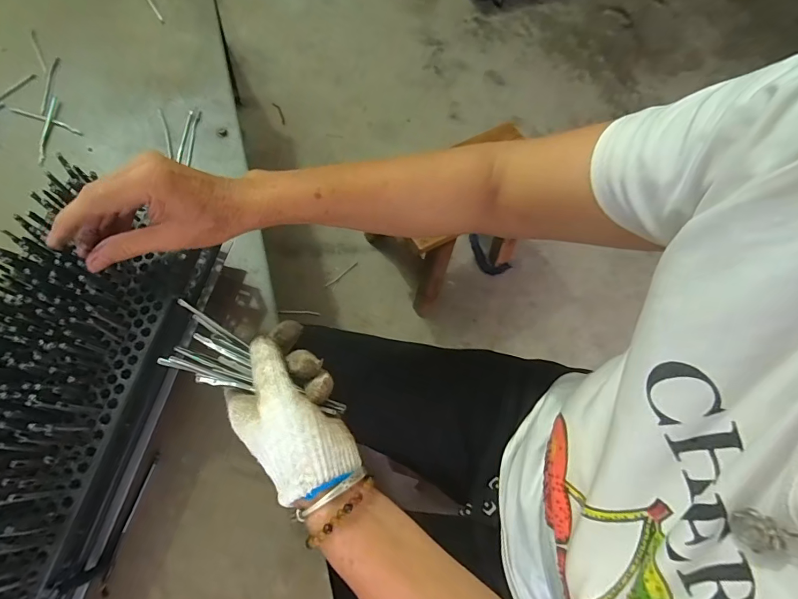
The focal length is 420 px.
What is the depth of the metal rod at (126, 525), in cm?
36.7
